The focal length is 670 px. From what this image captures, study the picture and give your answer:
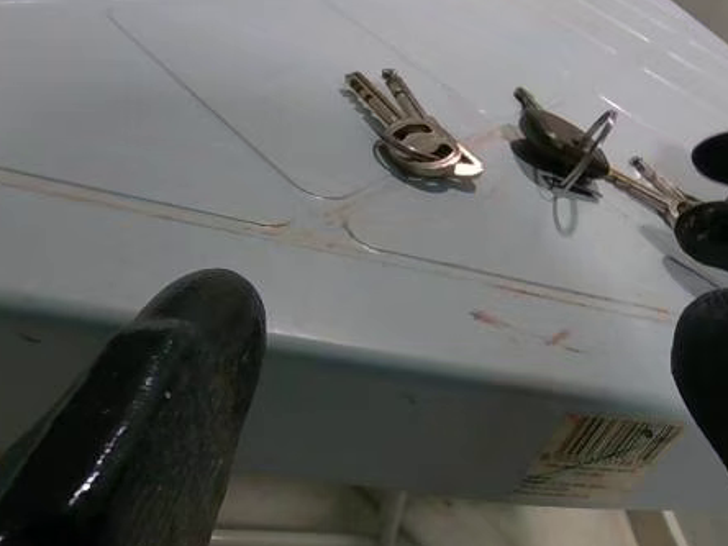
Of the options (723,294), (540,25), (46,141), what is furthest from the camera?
(540,25)

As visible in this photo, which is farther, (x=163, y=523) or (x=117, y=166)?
(x=117, y=166)

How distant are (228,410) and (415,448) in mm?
66

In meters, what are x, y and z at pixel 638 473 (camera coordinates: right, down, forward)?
(0.068, 0.049, 0.158)

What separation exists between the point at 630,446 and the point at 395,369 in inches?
2.54

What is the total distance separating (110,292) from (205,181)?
0.045 m

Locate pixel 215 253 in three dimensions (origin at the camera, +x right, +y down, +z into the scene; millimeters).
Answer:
(-29, -4, 136)

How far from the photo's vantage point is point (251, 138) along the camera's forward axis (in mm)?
178

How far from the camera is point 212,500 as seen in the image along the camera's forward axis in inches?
3.32

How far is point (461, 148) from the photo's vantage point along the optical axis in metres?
0.204

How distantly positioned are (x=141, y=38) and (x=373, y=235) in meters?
0.101

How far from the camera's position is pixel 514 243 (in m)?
0.179

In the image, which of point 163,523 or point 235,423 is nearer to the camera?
point 163,523

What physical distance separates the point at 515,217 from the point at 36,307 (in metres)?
0.127

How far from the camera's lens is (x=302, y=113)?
19.8cm

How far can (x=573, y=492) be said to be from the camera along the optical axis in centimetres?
16.1

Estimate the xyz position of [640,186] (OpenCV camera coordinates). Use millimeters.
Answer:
(102, -32, 235)

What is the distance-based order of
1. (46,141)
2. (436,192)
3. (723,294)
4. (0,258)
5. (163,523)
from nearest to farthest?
(163,523) < (723,294) < (0,258) < (46,141) < (436,192)

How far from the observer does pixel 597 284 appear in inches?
6.96

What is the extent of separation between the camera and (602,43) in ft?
1.373

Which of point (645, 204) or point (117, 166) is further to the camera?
point (645, 204)

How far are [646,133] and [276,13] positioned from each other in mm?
173

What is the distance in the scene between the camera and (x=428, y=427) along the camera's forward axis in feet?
0.457
